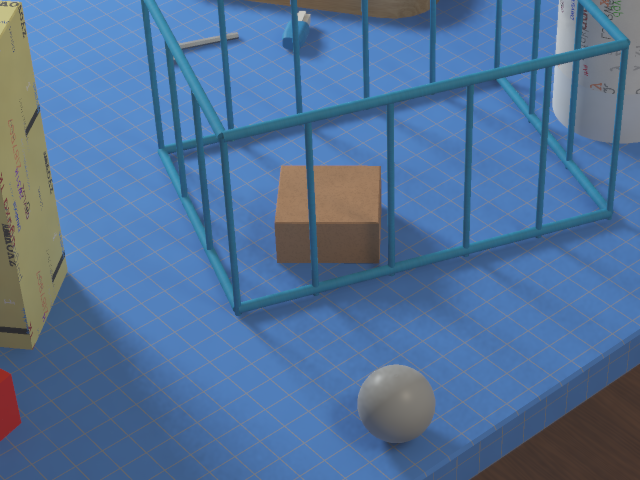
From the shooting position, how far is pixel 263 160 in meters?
1.118

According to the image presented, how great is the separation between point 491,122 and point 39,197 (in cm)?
33.9

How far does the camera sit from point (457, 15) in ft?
4.115

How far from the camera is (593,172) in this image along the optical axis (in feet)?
3.592

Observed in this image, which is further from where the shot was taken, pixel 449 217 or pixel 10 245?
pixel 449 217

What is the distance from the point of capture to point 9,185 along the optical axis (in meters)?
0.915

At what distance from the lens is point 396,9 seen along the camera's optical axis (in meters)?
1.249

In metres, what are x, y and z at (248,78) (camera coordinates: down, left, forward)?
(-0.117, 0.052, 1.197)

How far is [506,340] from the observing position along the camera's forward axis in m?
0.971

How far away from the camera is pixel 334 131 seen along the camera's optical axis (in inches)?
44.95

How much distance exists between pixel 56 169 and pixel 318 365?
0.268 metres

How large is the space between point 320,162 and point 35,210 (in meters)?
0.228

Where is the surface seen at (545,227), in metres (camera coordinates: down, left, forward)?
(-0.008, -0.143, 1.040)

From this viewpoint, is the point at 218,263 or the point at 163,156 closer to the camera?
the point at 218,263

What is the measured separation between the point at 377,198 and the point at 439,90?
10.8 cm

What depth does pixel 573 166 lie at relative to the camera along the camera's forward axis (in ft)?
3.572

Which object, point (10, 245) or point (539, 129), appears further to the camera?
point (539, 129)
